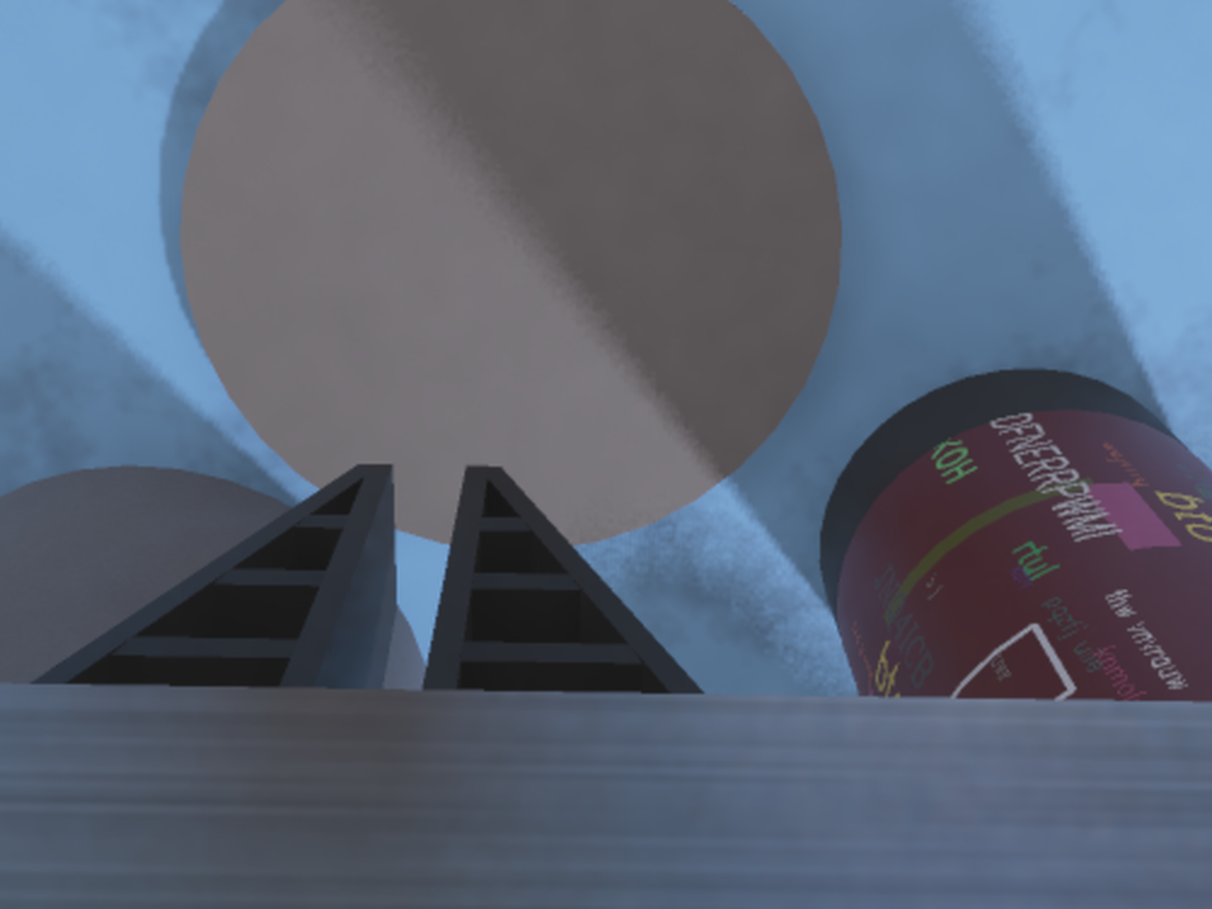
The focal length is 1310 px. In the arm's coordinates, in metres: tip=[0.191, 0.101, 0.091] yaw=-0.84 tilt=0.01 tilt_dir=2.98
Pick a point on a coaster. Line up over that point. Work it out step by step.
Coaster: pixel (511, 226)
Where the gripper would land: (484, 262)
Gap right in the image ≈ 0.003 m
Gap up in the image ≈ 0.005 m
Image right, in the arm's axes = (cos(yaw), sin(yaw)) = (cos(-0.84), sin(-0.84)) = (0.667, -0.745)
Image up, in the arm's axes = (-sin(yaw), cos(yaw)) = (0.745, 0.667)
Move = gap right × image right + gap up × image up = 0.003 × (0.667, -0.745) + 0.005 × (0.745, 0.667) = (0.006, 0.001) m
New position = tip + move = (0.191, 0.101) + (0.006, 0.001) = (0.197, 0.102) m
Length of the move = √(0.006² + 0.001²) = 0.006 m
Lined up already (within 0.02 m)? 0.006 < 0.02, so yes
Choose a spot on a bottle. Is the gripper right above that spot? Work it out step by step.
Bottle: pixel (1060, 557)
Where the gripper would land: (484, 262)
Gap right in the image ≈ 0.068 m
Gap up in the image ≈ -0.019 m
Image right, in the arm's axes = (cos(yaw), sin(yaw)) = (cos(-0.84), sin(-0.84)) = (0.667, -0.745)
Image up, in the arm's axes = (-sin(yaw), cos(yaw)) = (0.745, 0.667)
Move = gap right × image right + gap up × image up = 0.068 × (0.667, -0.745) + (-0.019) × (0.745, 0.667) = (0.031, -0.063) m
New position = tip + move = (0.191, 0.101) + (0.031, -0.063) = (0.222, 0.038) m
Length of the move = √(0.031² + (-0.063)²) = 0.070 m
Lined up (within 0.02 m)? 0.070 ≥ 0.02, so no
